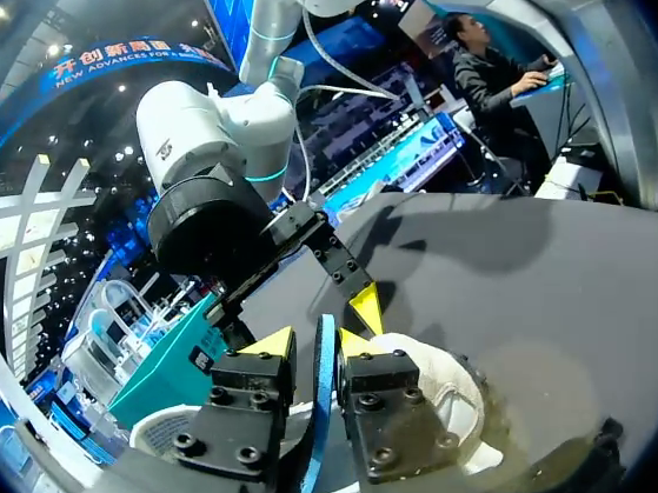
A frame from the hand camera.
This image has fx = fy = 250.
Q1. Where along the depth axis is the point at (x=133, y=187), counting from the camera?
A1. ~4.41 m.

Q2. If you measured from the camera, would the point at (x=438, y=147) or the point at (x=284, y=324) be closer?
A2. The point at (x=284, y=324).

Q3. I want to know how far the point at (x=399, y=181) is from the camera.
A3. ~2.36 m.

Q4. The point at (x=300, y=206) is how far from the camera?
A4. ~0.18 m.

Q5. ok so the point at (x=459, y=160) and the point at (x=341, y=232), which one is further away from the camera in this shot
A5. The point at (x=459, y=160).

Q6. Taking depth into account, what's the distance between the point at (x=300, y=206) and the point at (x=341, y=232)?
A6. ~0.64 m.

